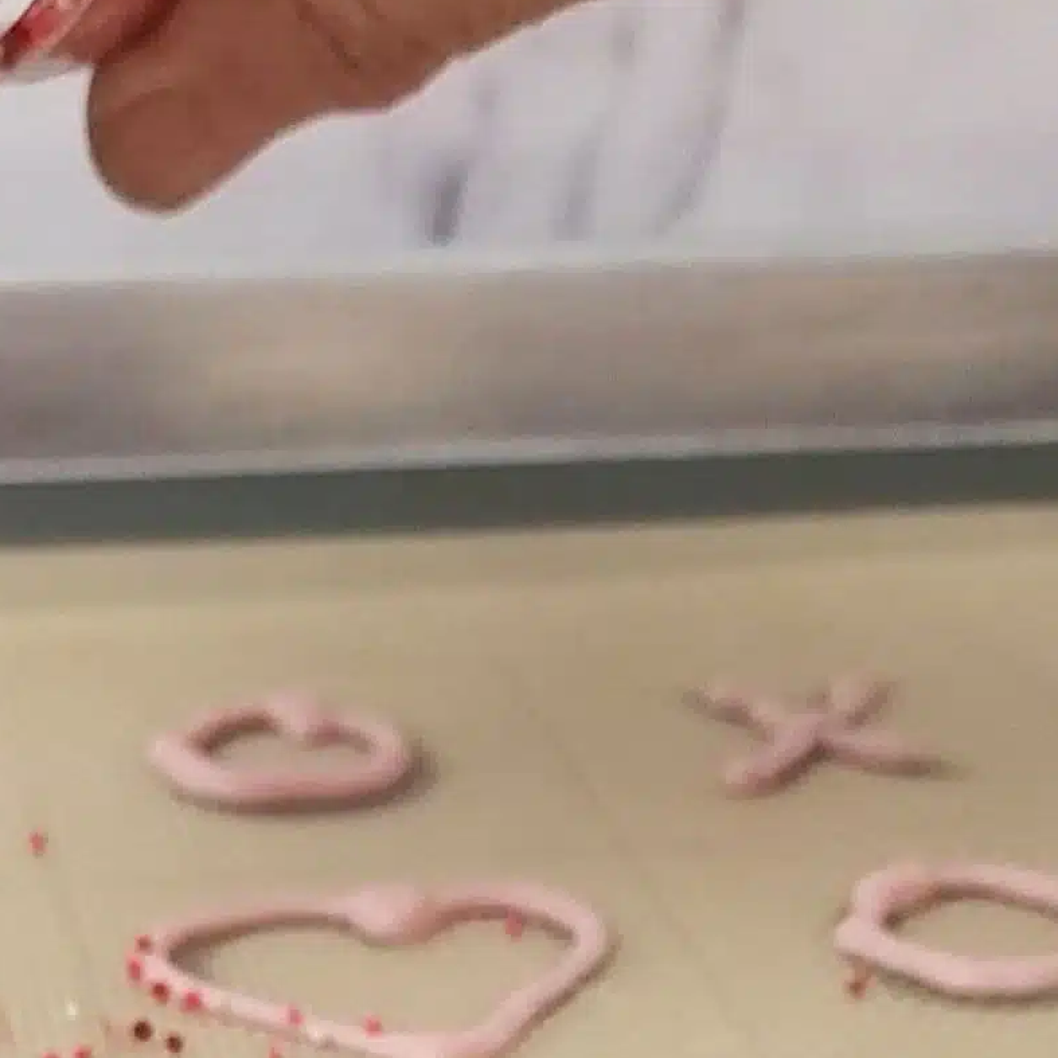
The camera is separated from the surface at column 53, row 320 by 64.3 centimeters.
Taking depth into account, the piped pink icing shape at column 387, row 929 and the surface at column 424, row 796 are 4.1 centimeters apart.
The z-distance from the camera to the piped pink icing shape at column 387, row 929 is 53.4 centimeters.
The z-distance from the camera to the surface at column 424, row 796 is 57.0 centimeters.
The depth of the surface at column 570, row 67 is 68.1 centimeters.
The segment joining the surface at column 797, row 362 and the surface at column 570, row 67 has a length of 6.4 centimeters.
Seen from the camera, the surface at column 797, row 362 lies at a depth of 65.7 centimeters.
